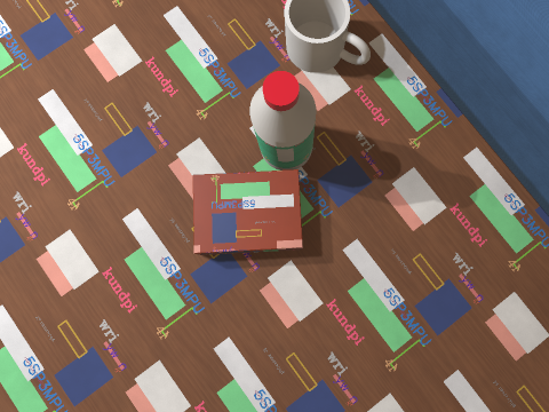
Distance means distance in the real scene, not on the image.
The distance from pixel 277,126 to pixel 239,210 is 12 cm.
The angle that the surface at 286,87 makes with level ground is 0°.
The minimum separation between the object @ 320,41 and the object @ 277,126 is 6 cm.
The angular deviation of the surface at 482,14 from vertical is 0°.
